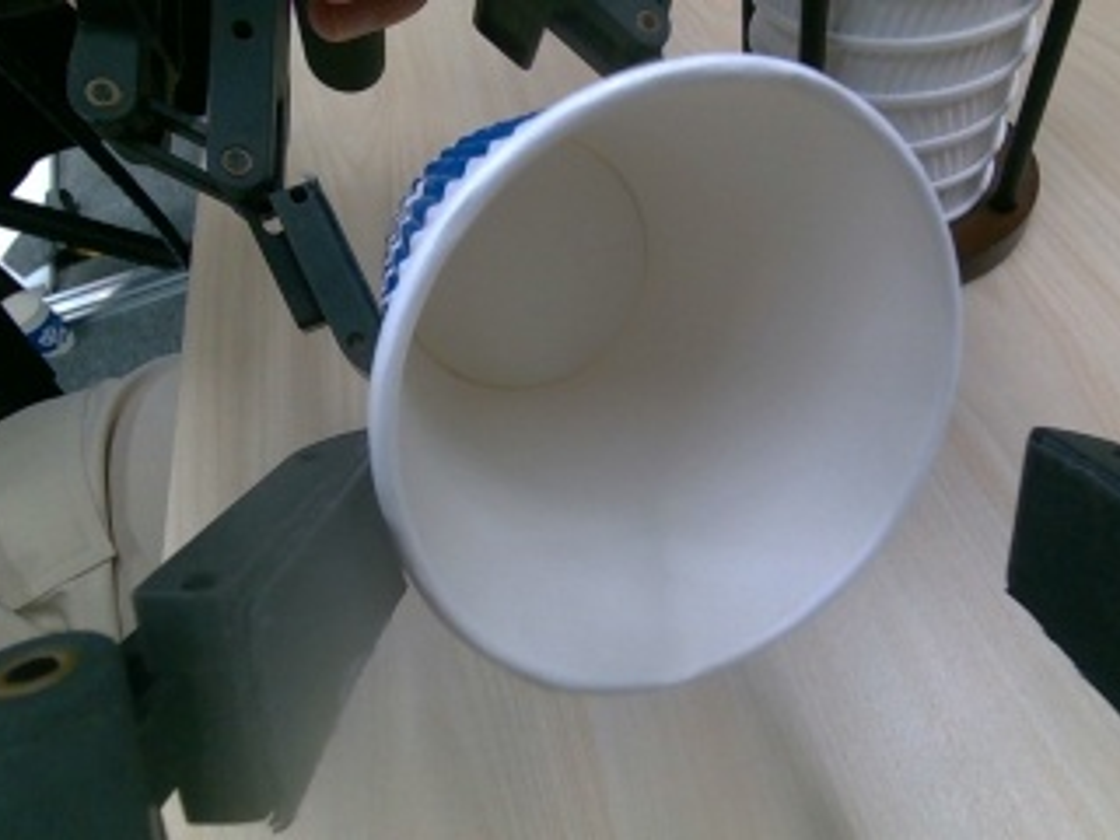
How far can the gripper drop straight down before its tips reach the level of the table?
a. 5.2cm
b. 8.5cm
b. 8.5cm
